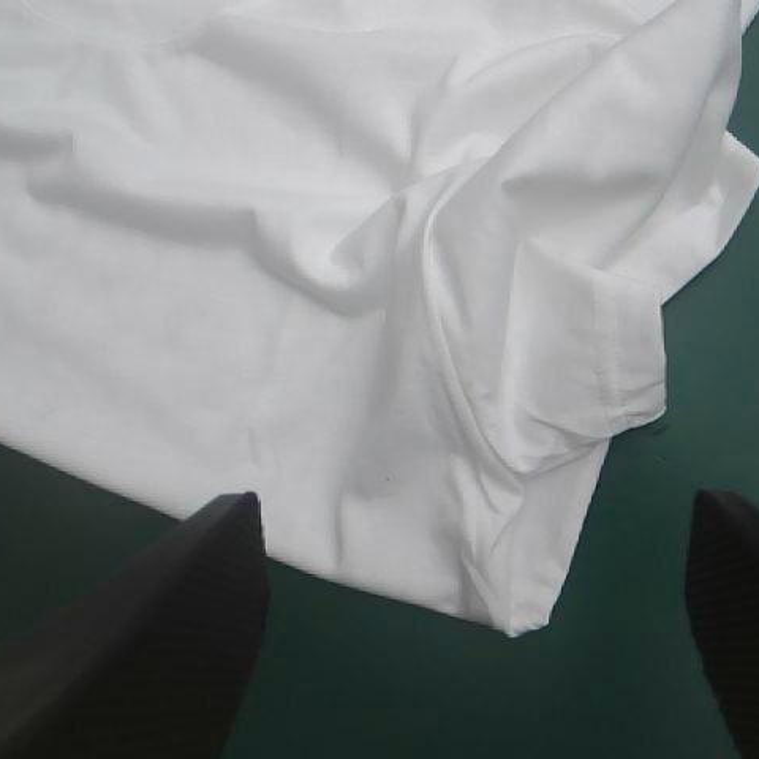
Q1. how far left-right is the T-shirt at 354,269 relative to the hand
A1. Left: 4.5 cm.

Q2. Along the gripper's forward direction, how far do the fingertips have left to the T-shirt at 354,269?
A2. About 20.0 cm.

